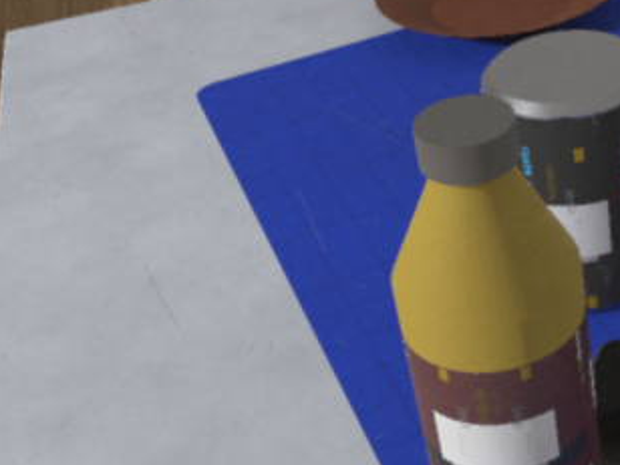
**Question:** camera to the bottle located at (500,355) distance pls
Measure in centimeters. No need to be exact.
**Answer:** About 36 cm.

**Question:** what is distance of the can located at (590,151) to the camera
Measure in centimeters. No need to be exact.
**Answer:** About 48 cm.

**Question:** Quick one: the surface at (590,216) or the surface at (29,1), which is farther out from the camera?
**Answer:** The surface at (29,1).

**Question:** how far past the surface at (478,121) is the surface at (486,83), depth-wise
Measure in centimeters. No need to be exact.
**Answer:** About 16 cm.

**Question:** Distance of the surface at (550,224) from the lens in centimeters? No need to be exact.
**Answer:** About 36 cm.

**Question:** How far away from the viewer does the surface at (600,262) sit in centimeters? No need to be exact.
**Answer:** About 51 cm.

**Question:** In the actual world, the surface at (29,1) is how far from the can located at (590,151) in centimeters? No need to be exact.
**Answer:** About 238 cm.

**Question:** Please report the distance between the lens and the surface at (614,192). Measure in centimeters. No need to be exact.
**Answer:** About 49 cm.

